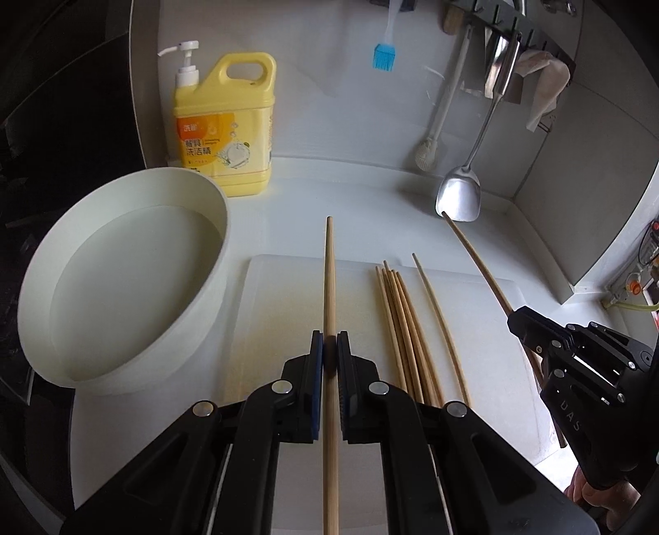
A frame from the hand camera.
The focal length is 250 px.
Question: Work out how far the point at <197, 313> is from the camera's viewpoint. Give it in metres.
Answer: approx. 0.167 metres

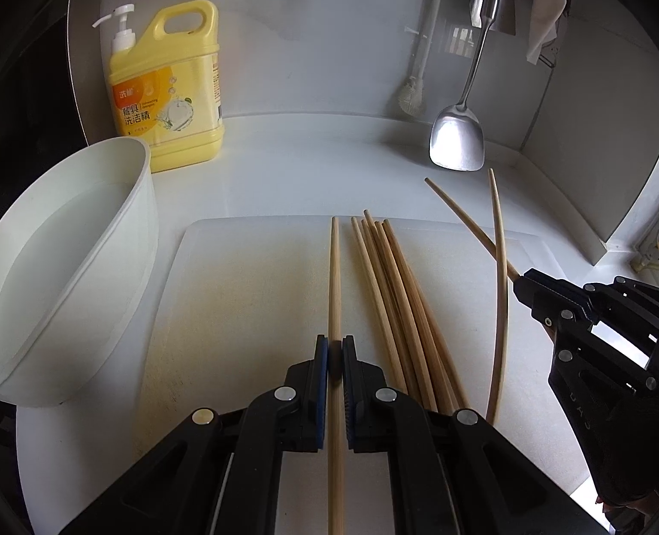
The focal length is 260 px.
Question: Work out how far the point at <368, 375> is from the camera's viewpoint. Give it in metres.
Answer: approx. 0.086 metres

